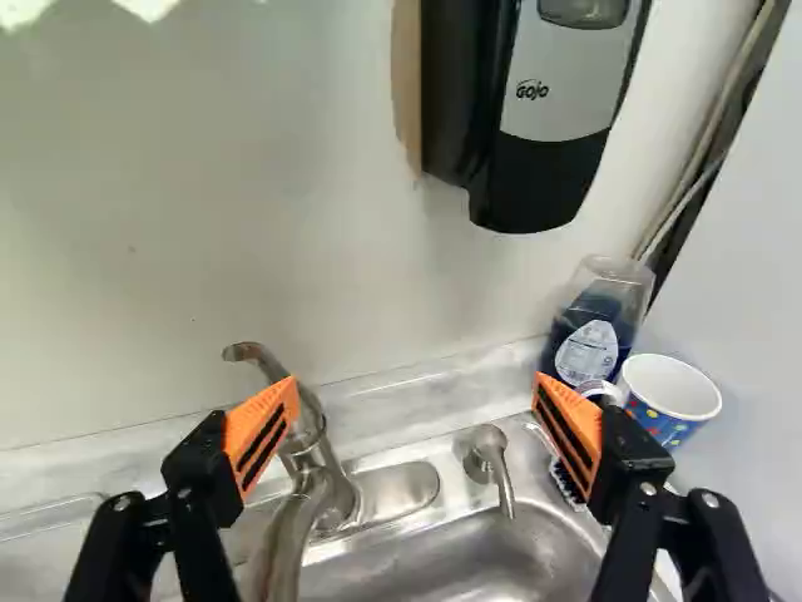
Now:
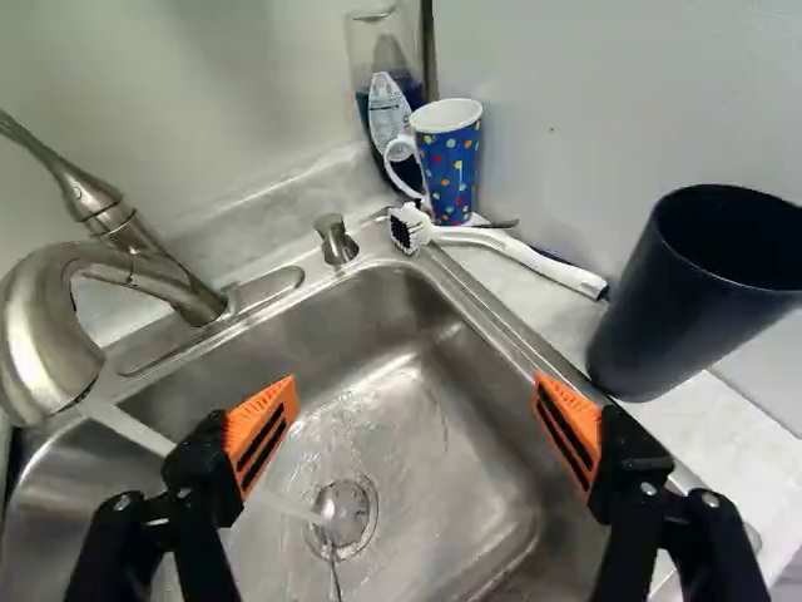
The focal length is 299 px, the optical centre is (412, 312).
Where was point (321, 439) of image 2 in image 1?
out of view
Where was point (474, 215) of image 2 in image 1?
hidden
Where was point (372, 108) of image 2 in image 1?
[573, 340]
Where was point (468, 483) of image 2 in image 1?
out of view
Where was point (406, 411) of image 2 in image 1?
out of view
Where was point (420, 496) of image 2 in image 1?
out of view
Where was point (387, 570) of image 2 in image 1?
out of view
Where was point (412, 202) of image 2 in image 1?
hidden
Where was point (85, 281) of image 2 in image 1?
hidden
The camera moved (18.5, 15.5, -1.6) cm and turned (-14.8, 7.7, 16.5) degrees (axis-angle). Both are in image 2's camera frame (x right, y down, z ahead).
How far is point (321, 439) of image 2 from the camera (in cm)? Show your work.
Match in image 1: out of view, so can't triangulate
Depth by eye ≈ 49.3 cm
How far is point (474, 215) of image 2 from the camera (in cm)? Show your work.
Match in image 1: hidden, so can't triangulate
Depth by eye ≈ 46.5 cm
